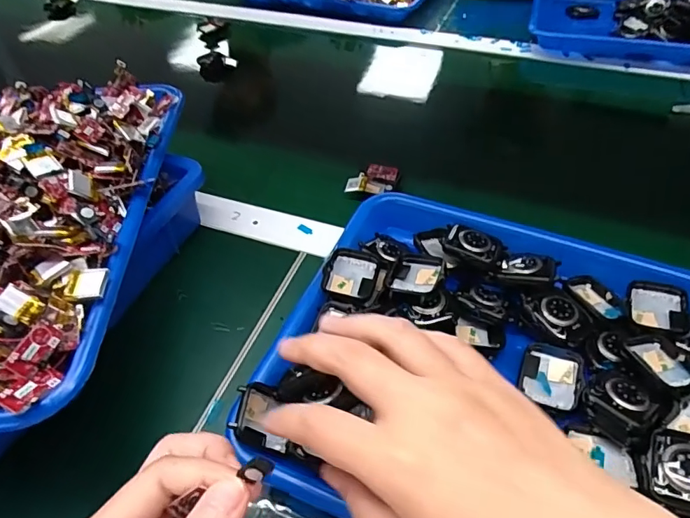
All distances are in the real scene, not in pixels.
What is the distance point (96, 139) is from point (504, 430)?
1.113 ft

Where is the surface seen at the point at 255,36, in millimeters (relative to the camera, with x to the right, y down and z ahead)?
(-254, -634, 1391)

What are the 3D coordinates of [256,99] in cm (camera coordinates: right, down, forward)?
(-28.1, -50.6, 155.5)

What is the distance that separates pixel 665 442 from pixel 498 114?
96.0 centimetres

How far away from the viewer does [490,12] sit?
759 mm

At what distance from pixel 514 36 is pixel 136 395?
660mm

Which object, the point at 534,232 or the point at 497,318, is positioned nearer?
the point at 497,318

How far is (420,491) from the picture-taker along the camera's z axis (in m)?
0.171

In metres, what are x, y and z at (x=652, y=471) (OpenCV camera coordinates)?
(0.164, 0.114, 0.261)

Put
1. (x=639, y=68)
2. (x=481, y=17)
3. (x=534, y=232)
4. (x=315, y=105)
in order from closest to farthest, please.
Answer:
1. (x=534, y=232)
2. (x=639, y=68)
3. (x=481, y=17)
4. (x=315, y=105)

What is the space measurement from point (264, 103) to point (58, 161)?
1.325 metres

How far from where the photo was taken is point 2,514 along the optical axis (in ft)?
1.066

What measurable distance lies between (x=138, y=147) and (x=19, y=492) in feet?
0.849

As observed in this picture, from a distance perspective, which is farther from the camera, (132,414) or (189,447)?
(132,414)

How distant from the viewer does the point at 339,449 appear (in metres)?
0.185

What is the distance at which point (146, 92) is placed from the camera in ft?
1.344

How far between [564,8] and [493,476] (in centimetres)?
77.7

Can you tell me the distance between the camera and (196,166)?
413 millimetres

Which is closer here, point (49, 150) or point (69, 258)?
point (69, 258)

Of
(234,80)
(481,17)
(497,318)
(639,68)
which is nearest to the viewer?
(497,318)

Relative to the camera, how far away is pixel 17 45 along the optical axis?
115.1 centimetres

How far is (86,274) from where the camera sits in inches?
10.80

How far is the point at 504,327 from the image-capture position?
339 mm
